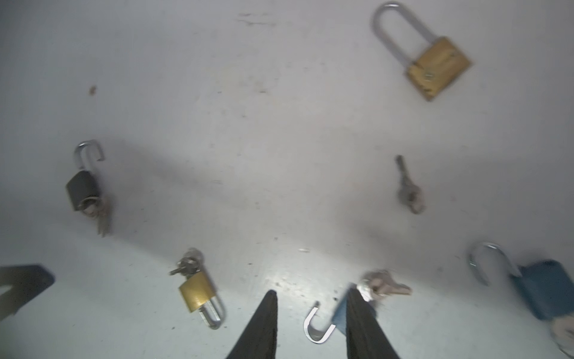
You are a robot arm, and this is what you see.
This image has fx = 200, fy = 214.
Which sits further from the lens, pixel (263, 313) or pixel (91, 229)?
Pixel (91, 229) sits farther back.
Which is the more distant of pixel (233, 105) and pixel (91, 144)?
My answer is pixel (91, 144).
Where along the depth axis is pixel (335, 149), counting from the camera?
Maybe 15.7 cm.
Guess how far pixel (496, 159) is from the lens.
12.9 cm from the camera.
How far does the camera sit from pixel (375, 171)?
Its depth is about 14.9 cm.
